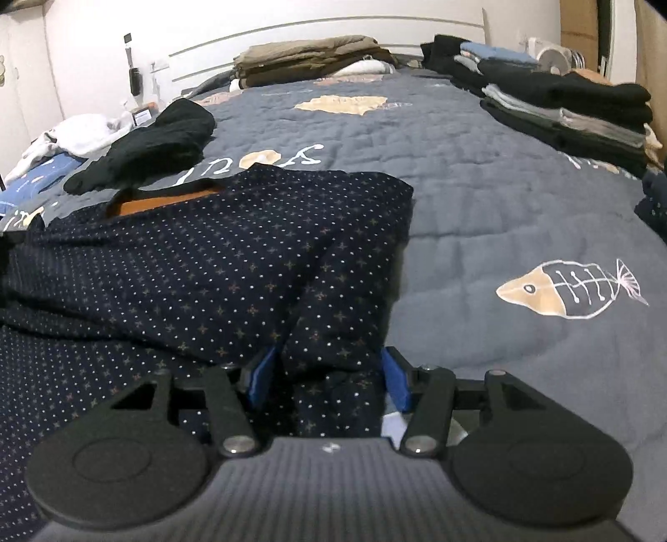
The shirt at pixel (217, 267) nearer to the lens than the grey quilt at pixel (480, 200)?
yes
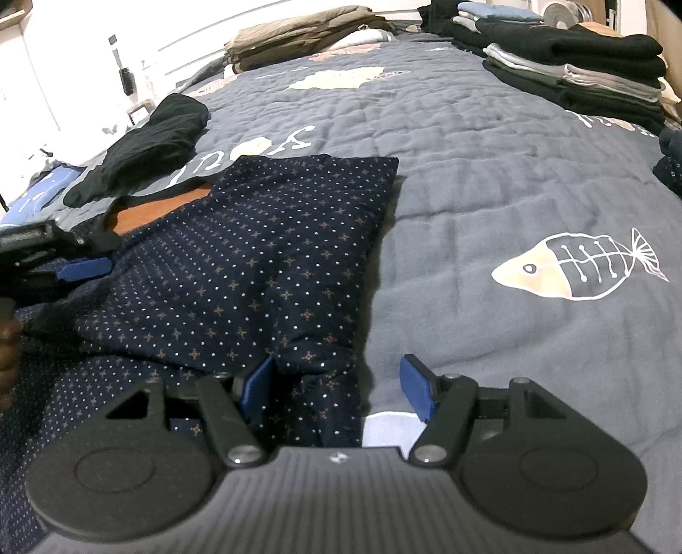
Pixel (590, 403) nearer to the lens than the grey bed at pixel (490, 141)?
yes
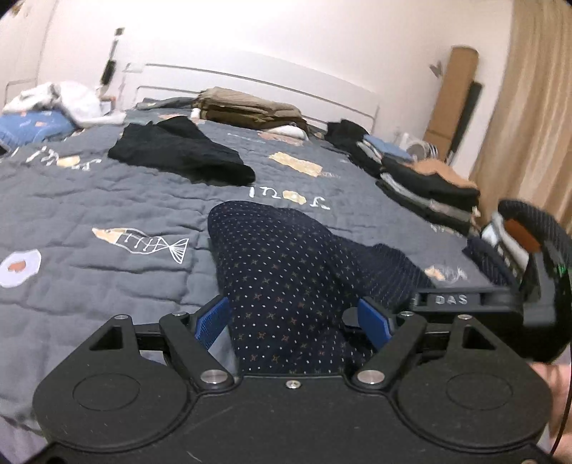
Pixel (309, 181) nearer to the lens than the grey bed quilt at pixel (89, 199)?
no
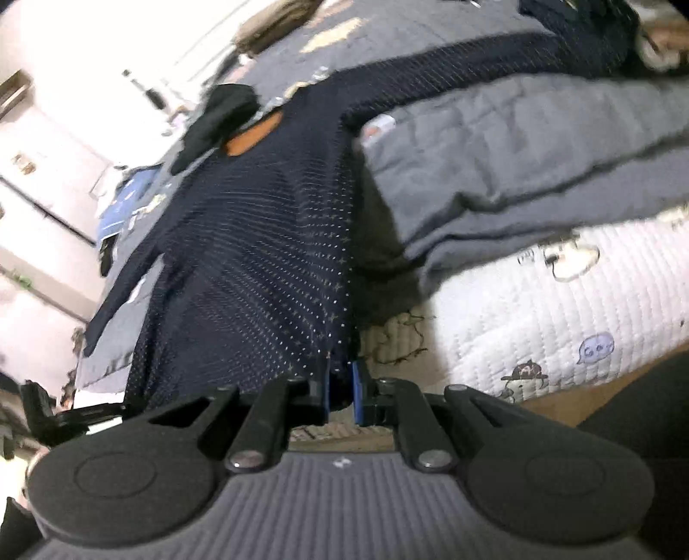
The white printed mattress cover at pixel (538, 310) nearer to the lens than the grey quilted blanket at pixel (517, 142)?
yes
